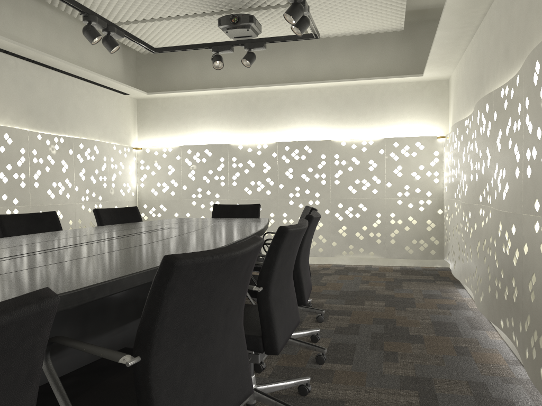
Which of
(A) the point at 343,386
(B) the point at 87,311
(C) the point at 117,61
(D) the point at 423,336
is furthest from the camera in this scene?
(C) the point at 117,61

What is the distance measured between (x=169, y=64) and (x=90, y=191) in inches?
75.4

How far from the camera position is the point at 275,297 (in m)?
1.66

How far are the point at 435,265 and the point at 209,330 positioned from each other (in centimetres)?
448

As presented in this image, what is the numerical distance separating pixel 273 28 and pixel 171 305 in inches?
169

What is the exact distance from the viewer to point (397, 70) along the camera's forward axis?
5135mm

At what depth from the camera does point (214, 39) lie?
5.03 metres

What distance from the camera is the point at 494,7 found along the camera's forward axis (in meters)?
2.88

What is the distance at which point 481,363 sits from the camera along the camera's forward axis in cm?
232

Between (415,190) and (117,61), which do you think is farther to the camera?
(117,61)

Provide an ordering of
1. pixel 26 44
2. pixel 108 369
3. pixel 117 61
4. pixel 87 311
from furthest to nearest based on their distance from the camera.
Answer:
pixel 117 61 → pixel 26 44 → pixel 87 311 → pixel 108 369

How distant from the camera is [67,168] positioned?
14.9 feet

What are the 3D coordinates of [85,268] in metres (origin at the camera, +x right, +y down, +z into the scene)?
(-0.54, 0.19, 1.38)

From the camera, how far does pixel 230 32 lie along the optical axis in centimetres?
413

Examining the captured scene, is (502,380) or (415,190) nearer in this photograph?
(502,380)

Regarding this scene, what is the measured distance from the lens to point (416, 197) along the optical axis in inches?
198

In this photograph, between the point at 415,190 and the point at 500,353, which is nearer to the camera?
the point at 500,353

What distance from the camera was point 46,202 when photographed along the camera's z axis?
166 inches

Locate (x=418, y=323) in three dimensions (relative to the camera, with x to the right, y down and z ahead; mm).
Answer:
(949, 776, 3010)

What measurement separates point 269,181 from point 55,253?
3916 millimetres

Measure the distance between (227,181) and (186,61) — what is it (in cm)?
158

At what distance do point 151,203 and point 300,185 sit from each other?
1858 millimetres

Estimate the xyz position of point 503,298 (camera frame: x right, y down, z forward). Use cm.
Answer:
(121, 50, 244)
